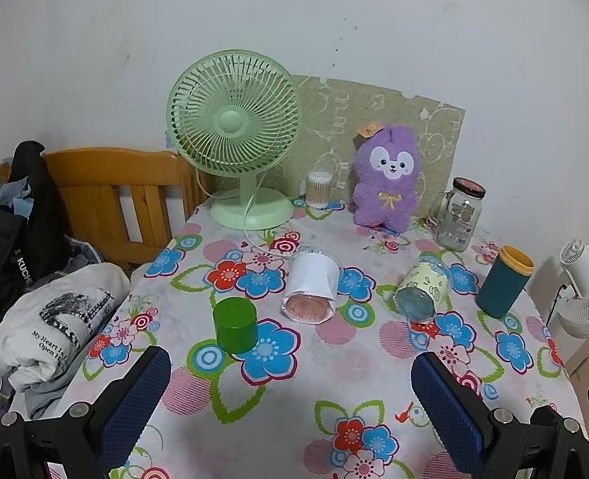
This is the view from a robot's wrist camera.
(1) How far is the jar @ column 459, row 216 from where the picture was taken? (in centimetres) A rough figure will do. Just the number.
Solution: 51
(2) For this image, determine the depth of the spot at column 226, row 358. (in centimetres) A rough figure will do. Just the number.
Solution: 31
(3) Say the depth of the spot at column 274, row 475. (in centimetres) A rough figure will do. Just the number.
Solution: 20
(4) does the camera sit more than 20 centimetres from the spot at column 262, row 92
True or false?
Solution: true
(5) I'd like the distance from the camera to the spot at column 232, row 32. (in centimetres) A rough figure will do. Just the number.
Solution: 51
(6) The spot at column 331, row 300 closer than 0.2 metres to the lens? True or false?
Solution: false
